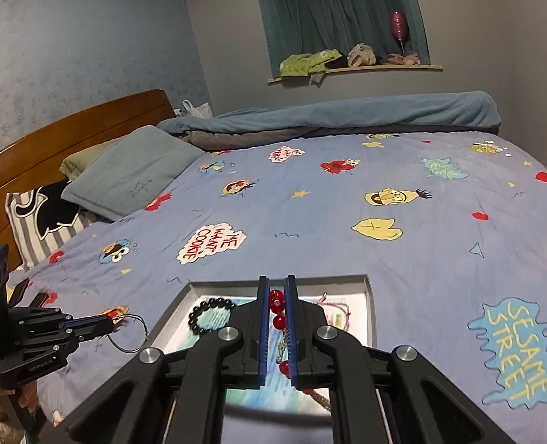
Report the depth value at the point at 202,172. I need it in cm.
Maybe 102.5 centimetres.

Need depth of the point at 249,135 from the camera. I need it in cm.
Depth: 123.3 centimetres.

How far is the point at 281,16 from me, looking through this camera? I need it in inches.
75.0 inches or so.

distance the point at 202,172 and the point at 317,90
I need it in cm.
The distance is about 159.6 centimetres.

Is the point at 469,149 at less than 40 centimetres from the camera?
No

